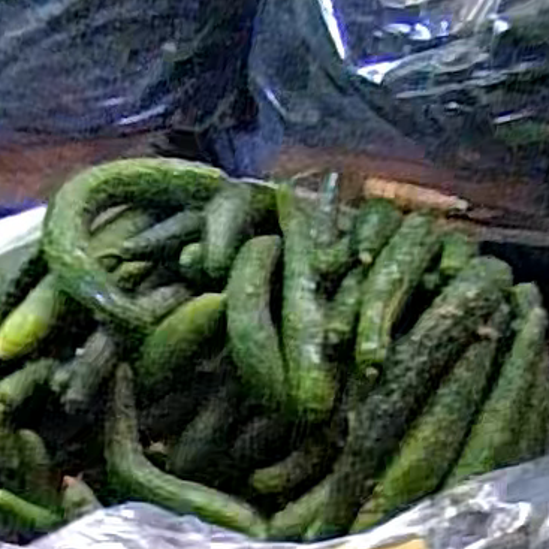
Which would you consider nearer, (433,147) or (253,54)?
(433,147)

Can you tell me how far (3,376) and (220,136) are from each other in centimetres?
47.7

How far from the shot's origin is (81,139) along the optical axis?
102.9cm

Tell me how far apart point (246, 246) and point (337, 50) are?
0.860 ft

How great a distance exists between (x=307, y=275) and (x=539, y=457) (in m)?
0.20

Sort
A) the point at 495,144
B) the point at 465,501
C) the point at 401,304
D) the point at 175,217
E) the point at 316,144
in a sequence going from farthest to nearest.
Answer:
1. the point at 316,144
2. the point at 495,144
3. the point at 175,217
4. the point at 401,304
5. the point at 465,501

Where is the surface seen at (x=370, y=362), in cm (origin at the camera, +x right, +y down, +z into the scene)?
(6.0, 5.5, 58.8)

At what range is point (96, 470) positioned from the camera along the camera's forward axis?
2.118ft

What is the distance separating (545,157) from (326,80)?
0.21 meters

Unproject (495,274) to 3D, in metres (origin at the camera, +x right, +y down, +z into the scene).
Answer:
(0.149, 0.000, 0.630)

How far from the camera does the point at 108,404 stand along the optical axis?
24.89 inches

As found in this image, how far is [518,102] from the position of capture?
0.80 meters

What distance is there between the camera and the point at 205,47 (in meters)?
1.01

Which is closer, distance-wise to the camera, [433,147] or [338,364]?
[338,364]

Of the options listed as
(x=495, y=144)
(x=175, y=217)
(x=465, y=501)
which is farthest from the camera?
(x=495, y=144)

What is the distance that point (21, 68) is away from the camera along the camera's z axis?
936 millimetres

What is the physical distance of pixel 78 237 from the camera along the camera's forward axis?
0.67 m

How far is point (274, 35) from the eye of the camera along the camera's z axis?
953mm

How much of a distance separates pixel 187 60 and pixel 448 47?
12.64 inches

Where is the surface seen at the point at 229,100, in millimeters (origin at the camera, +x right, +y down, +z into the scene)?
(-46, -183, 1017)

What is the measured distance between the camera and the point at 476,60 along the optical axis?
78.4 cm

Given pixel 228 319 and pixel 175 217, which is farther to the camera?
pixel 175 217

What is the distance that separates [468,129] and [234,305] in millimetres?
313
